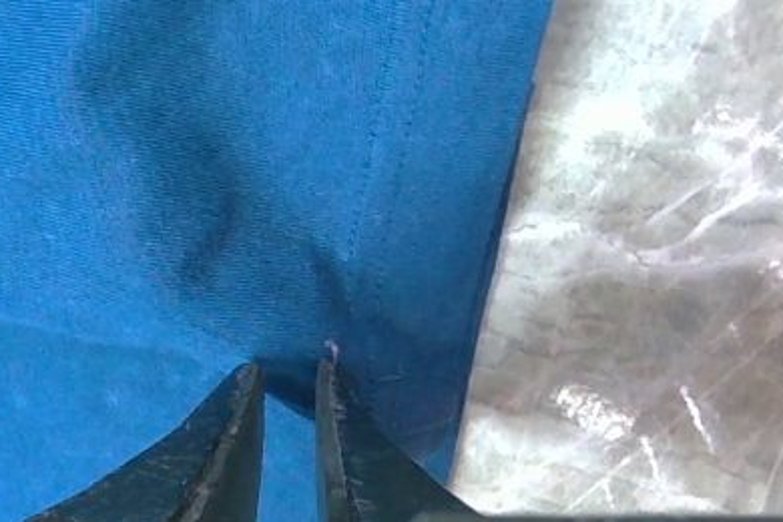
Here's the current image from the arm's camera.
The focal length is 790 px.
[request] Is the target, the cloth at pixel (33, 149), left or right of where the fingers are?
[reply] left
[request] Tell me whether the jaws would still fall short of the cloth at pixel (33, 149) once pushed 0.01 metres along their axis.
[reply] yes
